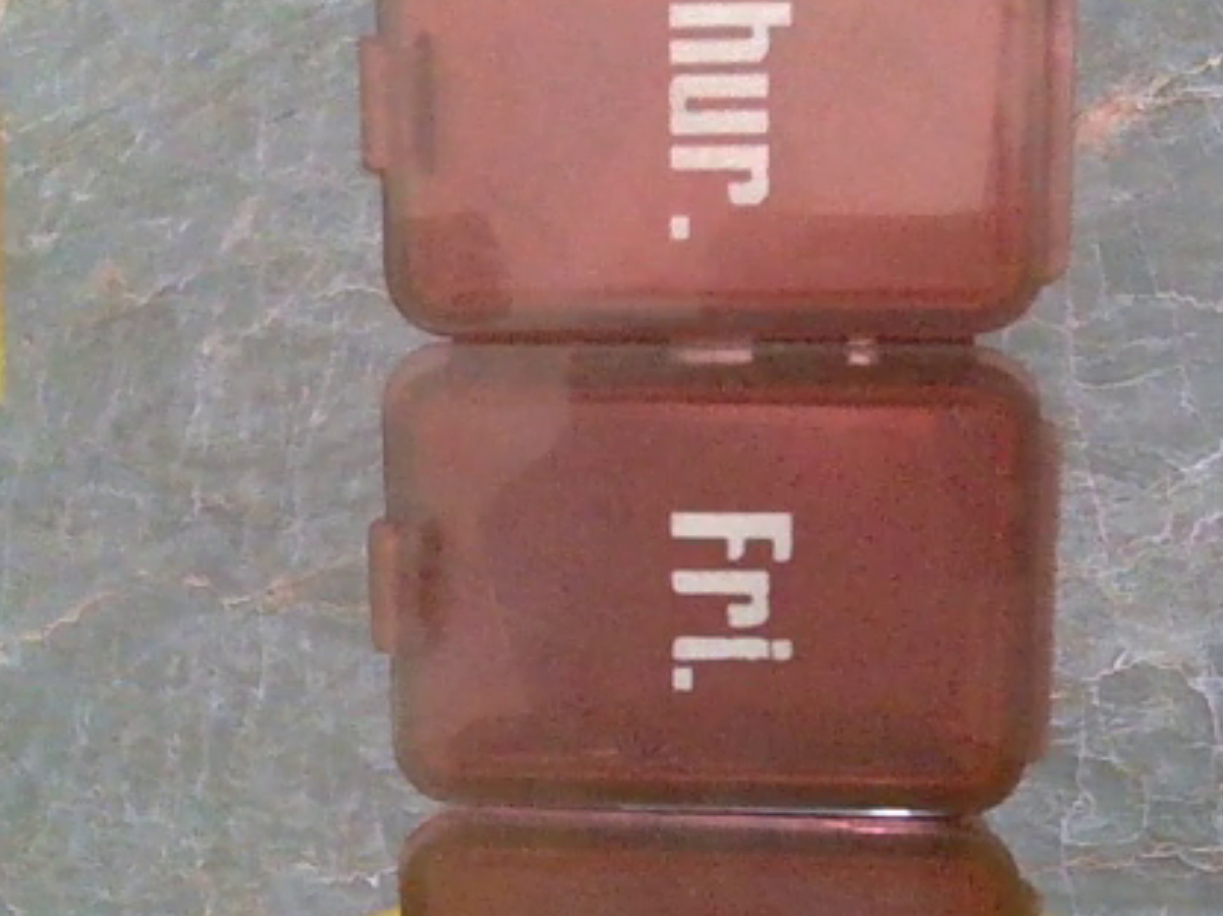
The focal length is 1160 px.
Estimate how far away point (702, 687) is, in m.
0.07
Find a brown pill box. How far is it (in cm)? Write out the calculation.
Pixel: (702, 86)
Edge pixels: (363, 88), (1071, 88)
Span in the image = 1071 - 363 = 708 px
Physical span ≈ 4.0 cm
Distance from the camera = focal length · physical span / span in the image = 1160 · 4.0 / 708 = 6.6 cm
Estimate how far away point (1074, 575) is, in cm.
24.1
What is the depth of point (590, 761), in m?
0.07
